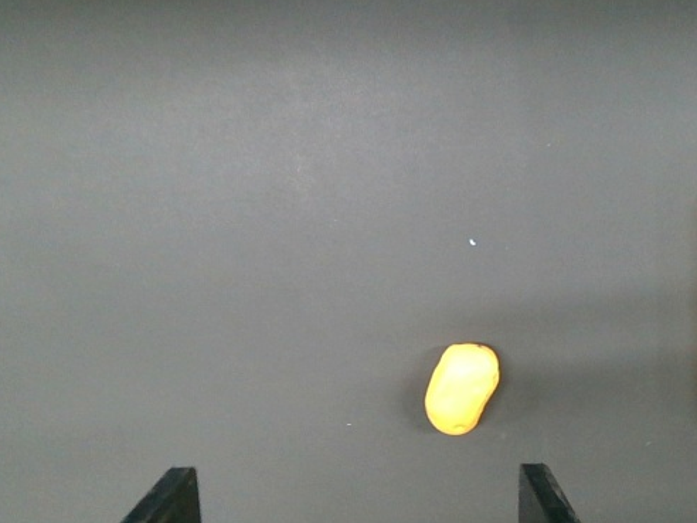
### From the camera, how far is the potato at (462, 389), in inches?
Approx. 20.2 in.

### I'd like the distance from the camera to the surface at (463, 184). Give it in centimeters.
Approx. 52.5 cm.

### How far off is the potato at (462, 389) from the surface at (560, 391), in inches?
Approx. 4.3 in.

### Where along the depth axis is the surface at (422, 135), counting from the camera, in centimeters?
Approx. 52.5 cm.

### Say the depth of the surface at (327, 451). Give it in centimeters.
Approx. 57.7 cm.

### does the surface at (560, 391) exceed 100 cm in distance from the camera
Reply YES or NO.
NO.

